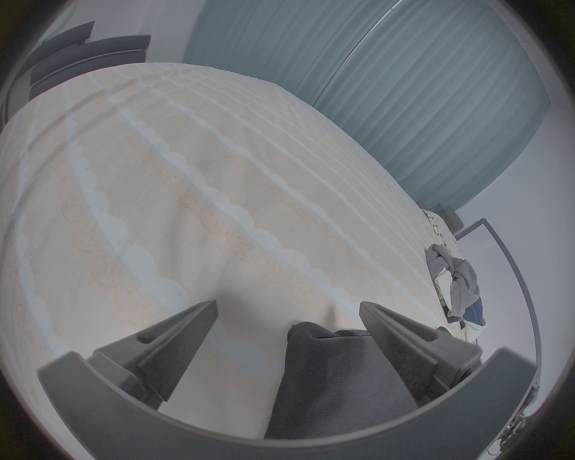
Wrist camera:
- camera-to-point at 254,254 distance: 113 mm.
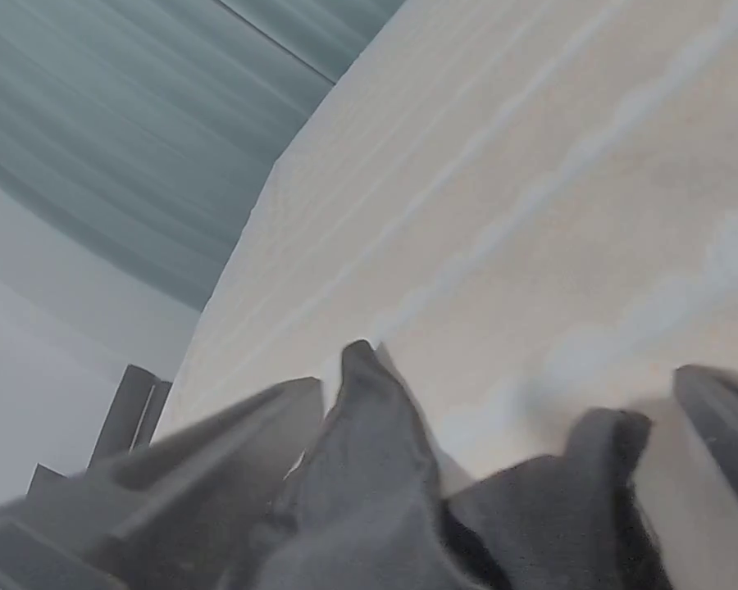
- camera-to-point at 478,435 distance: 144 mm.
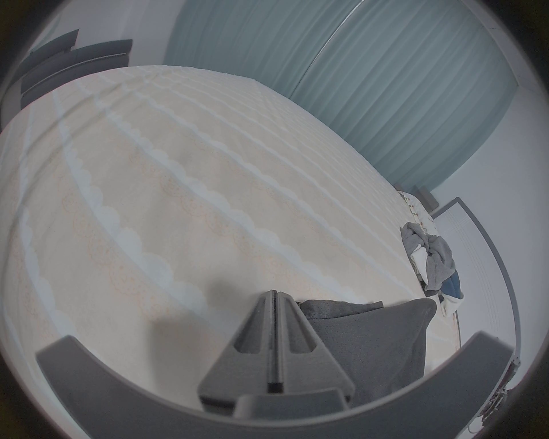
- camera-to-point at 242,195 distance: 152 mm.
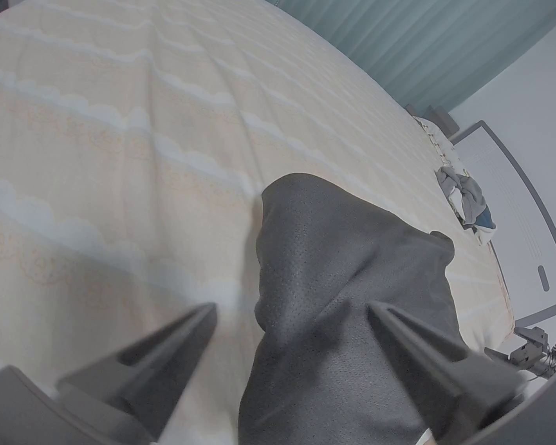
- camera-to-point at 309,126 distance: 226 mm.
